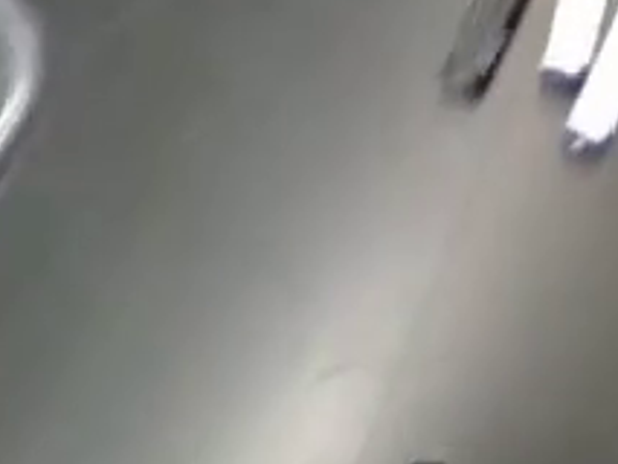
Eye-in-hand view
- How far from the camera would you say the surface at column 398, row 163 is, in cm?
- 22.5 centimetres
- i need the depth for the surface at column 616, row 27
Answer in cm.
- 21.7 centimetres
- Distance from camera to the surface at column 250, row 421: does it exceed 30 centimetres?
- nope
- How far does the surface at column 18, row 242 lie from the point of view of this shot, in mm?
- 235 millimetres
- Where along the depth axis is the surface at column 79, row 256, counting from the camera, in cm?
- 23.2 centimetres
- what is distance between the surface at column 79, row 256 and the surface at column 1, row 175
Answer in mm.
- 29 millimetres
